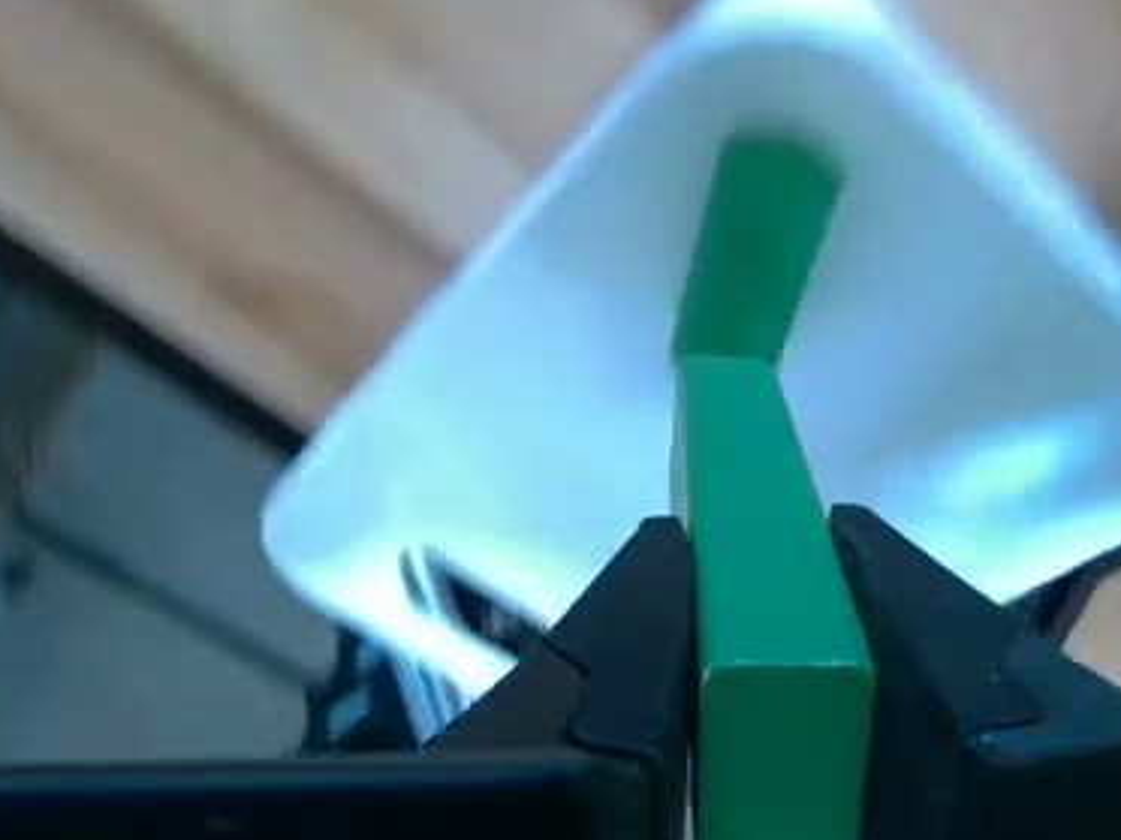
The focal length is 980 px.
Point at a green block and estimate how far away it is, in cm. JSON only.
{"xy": [781, 639], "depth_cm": 7.8}
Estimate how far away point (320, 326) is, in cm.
30.4
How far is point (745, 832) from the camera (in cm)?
7.9
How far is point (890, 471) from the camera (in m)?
0.29
